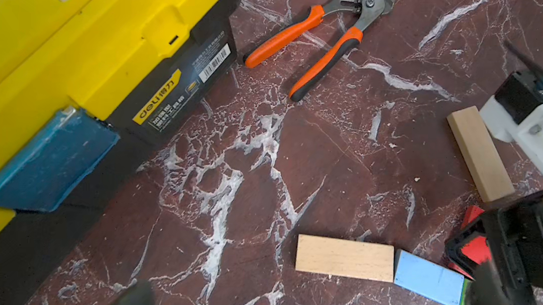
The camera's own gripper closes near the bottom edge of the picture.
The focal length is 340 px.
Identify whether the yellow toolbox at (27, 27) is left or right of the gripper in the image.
Left
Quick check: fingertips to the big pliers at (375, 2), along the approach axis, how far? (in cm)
~35.1 centimeters
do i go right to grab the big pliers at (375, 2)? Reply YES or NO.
YES
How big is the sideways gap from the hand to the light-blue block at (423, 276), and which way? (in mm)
106 millimeters to the right
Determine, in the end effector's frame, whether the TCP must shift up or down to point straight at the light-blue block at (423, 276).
Down
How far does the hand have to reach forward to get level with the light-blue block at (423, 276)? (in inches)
~5.7 inches
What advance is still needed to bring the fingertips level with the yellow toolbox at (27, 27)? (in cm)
~12.8 centimeters
